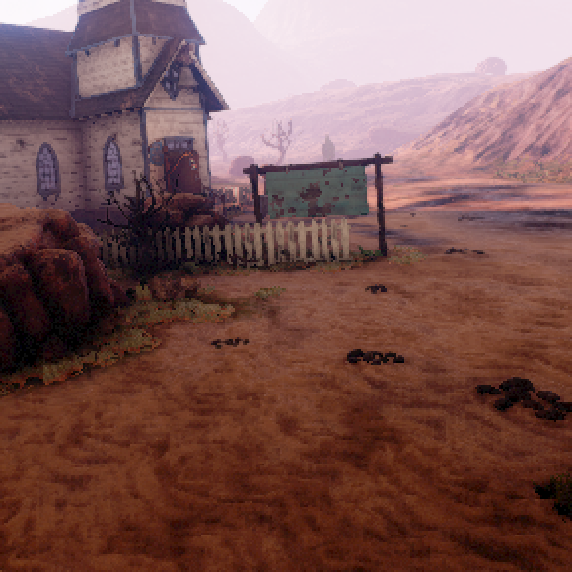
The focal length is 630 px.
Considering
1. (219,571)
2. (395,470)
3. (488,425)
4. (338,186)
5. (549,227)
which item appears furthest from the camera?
(549,227)

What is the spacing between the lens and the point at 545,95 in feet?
193

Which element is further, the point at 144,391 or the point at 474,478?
the point at 144,391

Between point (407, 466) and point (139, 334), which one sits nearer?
point (407, 466)

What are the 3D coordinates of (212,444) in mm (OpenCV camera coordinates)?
(-684, 1357, 5665)

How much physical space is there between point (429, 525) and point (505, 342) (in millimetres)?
4325

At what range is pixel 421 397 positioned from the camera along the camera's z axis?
671 cm

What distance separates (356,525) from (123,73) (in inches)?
932

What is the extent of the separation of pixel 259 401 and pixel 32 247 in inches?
161

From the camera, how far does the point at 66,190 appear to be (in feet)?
85.7

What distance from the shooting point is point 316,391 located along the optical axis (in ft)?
22.8

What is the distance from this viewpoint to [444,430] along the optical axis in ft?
19.5

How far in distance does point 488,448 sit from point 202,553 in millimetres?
2587

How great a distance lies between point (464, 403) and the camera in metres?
6.52

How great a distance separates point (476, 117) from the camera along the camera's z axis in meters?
65.9

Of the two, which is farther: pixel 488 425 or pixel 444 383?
pixel 444 383

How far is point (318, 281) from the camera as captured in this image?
12.9 metres

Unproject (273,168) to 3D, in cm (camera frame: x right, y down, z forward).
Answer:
(-38, -292, 1541)

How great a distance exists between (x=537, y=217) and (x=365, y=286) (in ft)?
35.8

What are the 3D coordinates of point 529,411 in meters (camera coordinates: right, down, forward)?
(2.09, 1.06, 6.31)

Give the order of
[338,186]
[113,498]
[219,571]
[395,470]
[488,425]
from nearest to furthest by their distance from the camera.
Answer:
[219,571]
[113,498]
[395,470]
[488,425]
[338,186]

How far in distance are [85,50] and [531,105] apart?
45582mm

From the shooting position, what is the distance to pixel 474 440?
18.9ft
